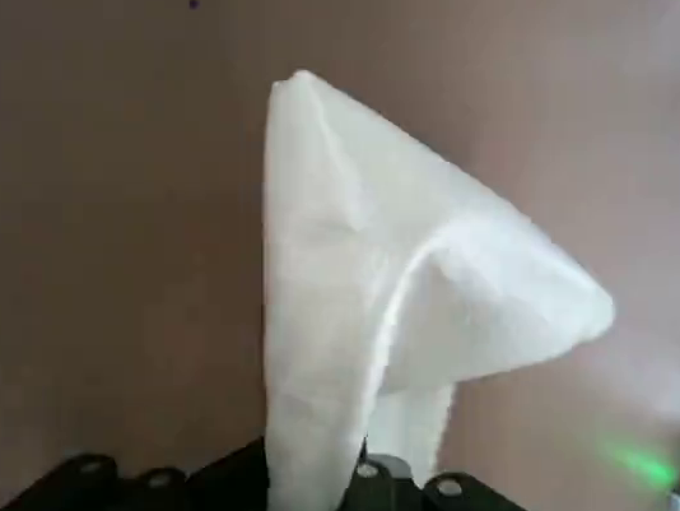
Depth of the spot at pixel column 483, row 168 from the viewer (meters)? 0.295 m
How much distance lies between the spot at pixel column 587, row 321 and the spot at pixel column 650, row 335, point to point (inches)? 16.1 in
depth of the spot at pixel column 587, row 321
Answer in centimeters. 19.6 cm
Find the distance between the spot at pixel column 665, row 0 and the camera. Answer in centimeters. 37.3 cm
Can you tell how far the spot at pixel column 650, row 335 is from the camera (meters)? 0.524 m
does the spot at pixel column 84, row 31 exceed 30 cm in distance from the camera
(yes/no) no
